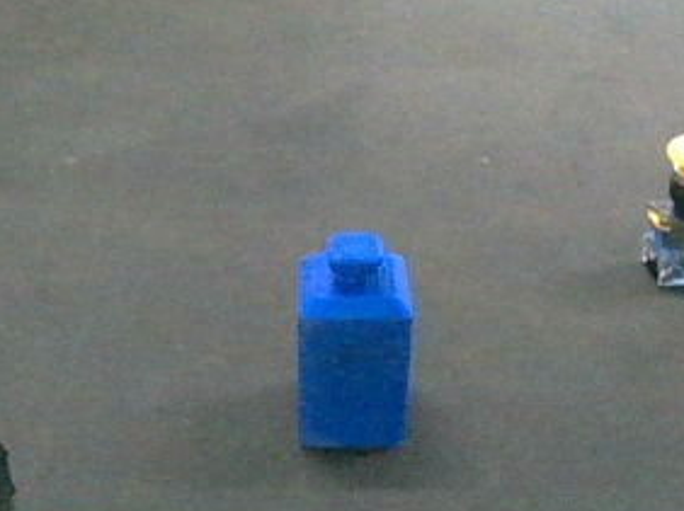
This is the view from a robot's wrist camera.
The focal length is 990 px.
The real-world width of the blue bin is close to 44 millimetres.
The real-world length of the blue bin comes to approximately 94 millimetres.
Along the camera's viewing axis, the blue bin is 391 millimetres out.
